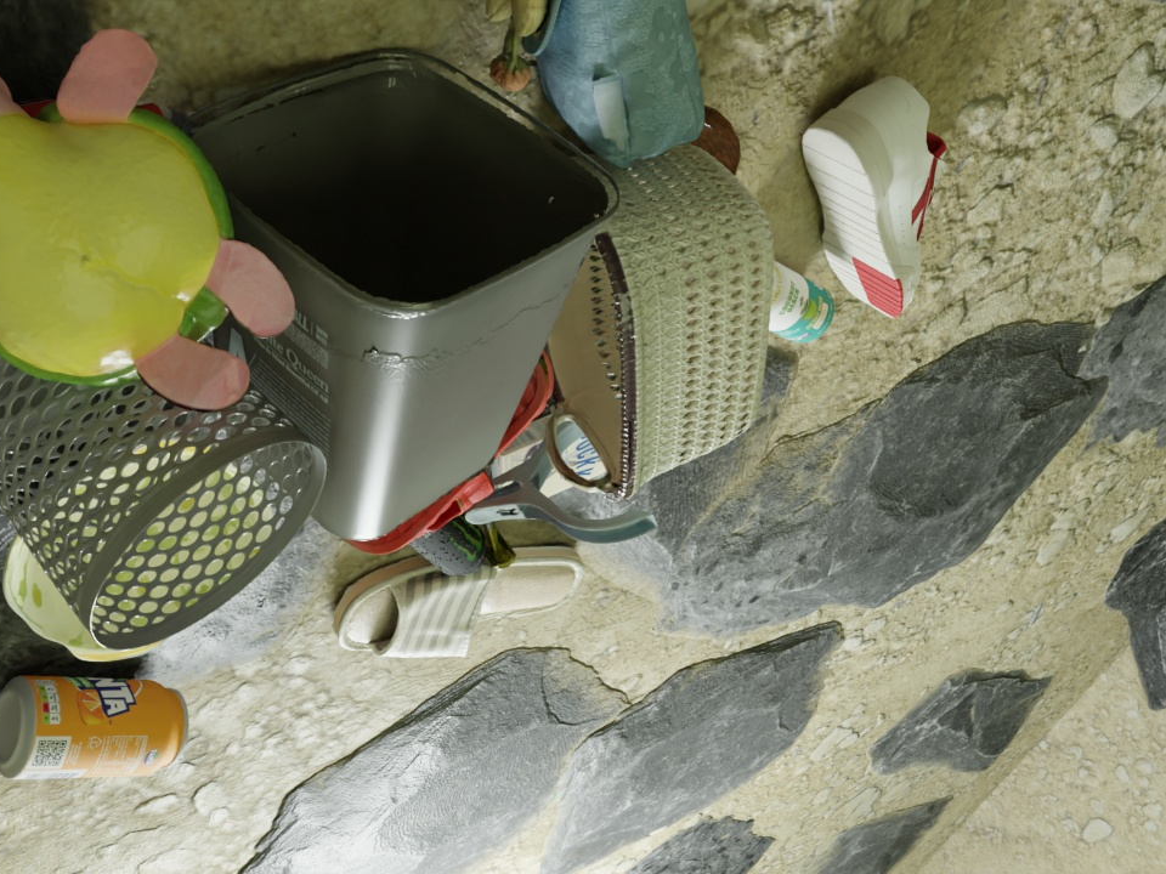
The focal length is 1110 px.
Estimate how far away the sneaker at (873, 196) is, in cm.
93.8
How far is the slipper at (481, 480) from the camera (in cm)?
84.6
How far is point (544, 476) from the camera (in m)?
0.922
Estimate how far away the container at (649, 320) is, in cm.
78.9
